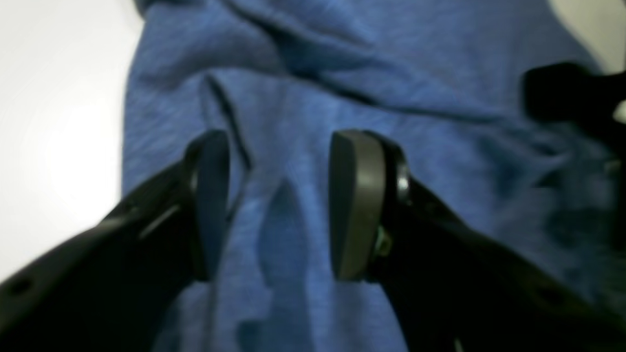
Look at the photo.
Query: Distance from camera: which is greater, the t-shirt at (324, 24) or the surface at (445, 134)?
Result: surface at (445, 134)
Query: Distance from camera: which is greater, the surface at (493, 37) or the surface at (250, 20)?
Result: surface at (493, 37)
Query: Distance from camera: which is greater, the surface at (544, 8) or the surface at (249, 70)?
Result: surface at (544, 8)
Query: Distance from camera: which is greater, the surface at (293, 103) or the surface at (13, 160)?
Result: surface at (293, 103)
Query: What's the straight distance from the t-shirt at (324, 24) over to the surface at (493, 37) (centimeters)? Roughly is fine.
Result: 18
Query: Calculate the distance from the surface at (445, 134) to the surface at (293, 103). (in centimeters) Roughly is fine.
Result: 11
